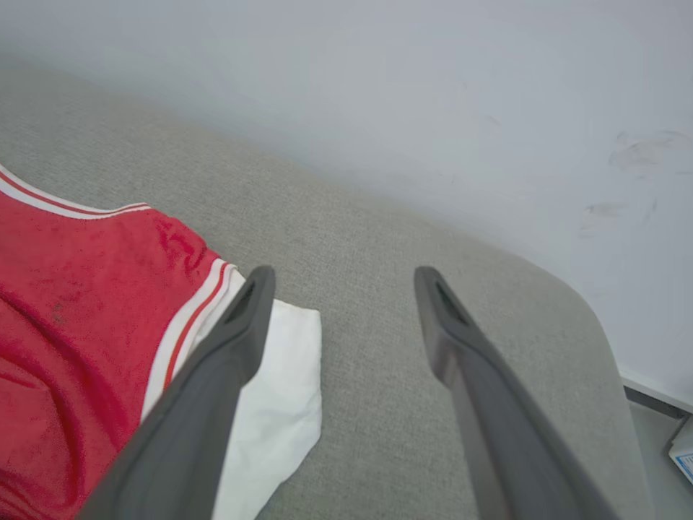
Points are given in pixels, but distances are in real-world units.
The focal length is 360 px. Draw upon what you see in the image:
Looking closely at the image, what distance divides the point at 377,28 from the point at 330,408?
0.421 metres

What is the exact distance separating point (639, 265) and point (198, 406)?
2.243 ft

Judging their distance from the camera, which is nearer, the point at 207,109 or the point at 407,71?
the point at 407,71

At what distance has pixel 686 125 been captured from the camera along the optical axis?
0.398m

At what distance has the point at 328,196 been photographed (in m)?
0.370

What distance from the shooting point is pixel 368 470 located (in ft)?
0.708

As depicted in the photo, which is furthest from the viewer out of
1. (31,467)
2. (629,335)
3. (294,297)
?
(629,335)

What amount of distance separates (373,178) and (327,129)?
10.4cm

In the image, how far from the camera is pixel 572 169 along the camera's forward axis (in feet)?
1.546

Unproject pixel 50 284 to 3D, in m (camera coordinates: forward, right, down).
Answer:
(0.200, -0.177, 0.015)

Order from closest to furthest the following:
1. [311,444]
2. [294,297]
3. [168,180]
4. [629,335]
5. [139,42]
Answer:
[311,444] → [294,297] → [168,180] → [139,42] → [629,335]

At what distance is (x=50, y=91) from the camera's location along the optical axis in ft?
1.135

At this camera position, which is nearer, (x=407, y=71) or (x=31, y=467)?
(x=31, y=467)

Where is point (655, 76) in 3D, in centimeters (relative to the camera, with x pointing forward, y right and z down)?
(37.4, 34.2, -20.3)

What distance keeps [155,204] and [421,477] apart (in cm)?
28.3

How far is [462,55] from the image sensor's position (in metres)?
0.412

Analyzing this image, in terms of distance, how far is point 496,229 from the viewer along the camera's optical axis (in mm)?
571

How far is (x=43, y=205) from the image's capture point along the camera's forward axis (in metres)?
0.248

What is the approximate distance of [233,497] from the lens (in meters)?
0.182

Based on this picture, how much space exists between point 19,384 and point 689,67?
62.0 centimetres

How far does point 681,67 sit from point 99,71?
79.7cm

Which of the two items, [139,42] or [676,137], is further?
[139,42]

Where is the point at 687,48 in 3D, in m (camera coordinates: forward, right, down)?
(0.349, 0.357, -0.221)
